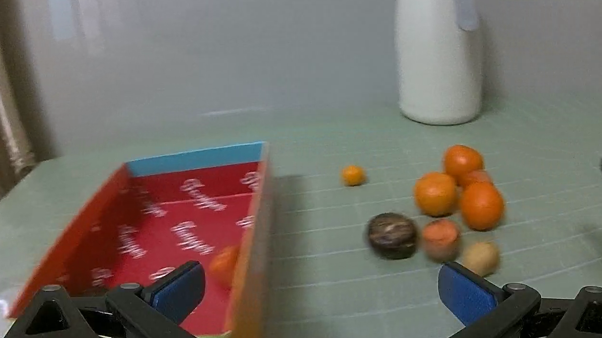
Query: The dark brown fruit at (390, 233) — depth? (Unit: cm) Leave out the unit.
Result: 26.5
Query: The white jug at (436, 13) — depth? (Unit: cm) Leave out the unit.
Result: 41.6
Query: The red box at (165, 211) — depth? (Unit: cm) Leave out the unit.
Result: 36.3
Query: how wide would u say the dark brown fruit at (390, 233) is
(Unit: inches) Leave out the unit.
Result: 1.6
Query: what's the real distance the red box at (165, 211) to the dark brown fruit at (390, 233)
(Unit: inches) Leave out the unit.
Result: 9.6
